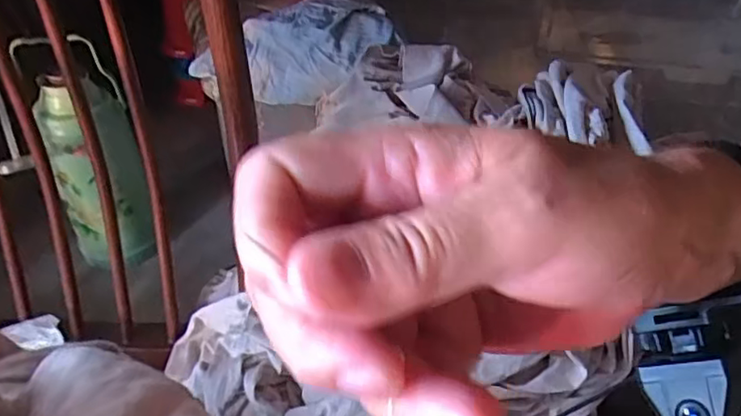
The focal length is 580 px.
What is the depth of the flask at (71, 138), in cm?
82.3
